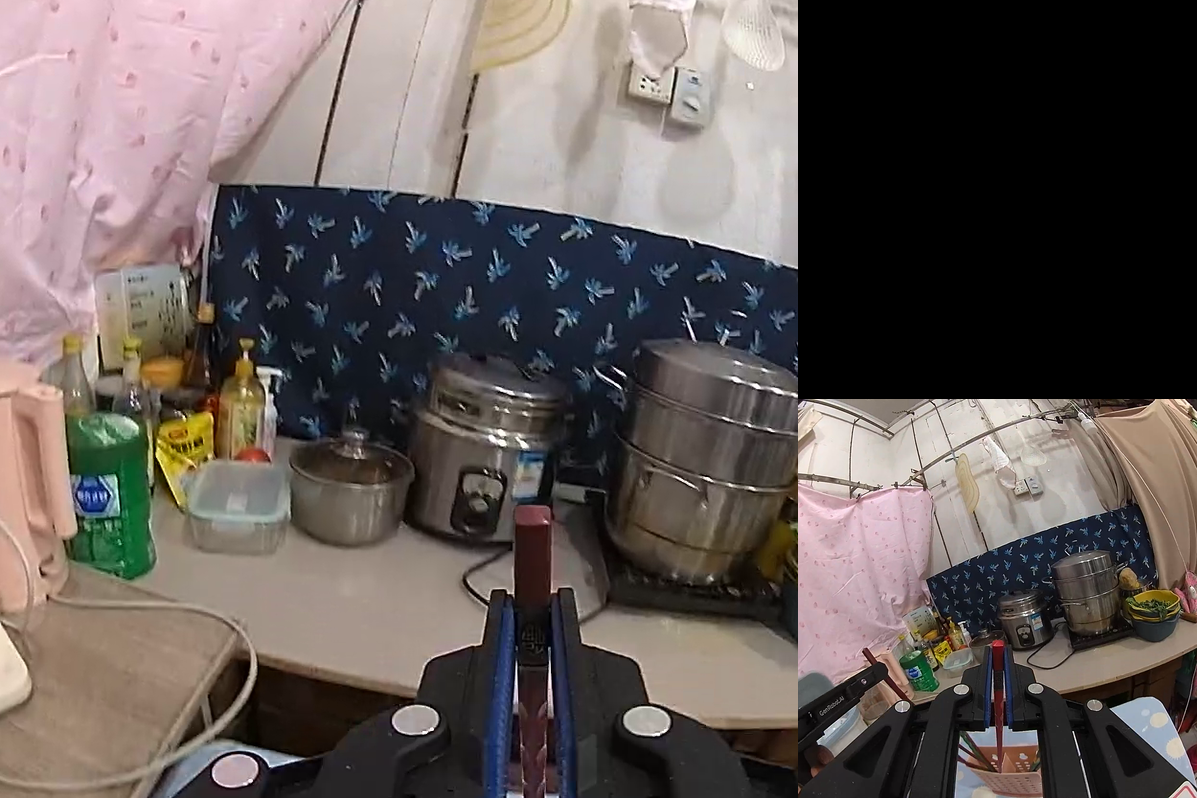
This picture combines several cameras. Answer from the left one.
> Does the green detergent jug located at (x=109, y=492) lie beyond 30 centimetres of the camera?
yes
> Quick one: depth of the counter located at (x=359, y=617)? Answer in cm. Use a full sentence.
The range from the camera to the counter located at (x=359, y=617) is 68.1 centimetres.
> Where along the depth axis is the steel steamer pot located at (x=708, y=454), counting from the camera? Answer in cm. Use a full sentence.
Relative to the camera, the steel steamer pot located at (x=708, y=454) sits at a depth of 67.7 centimetres.
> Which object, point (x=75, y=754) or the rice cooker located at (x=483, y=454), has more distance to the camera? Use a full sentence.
Depth comparison of point (x=75, y=754) and the rice cooker located at (x=483, y=454): the farther is the rice cooker located at (x=483, y=454).
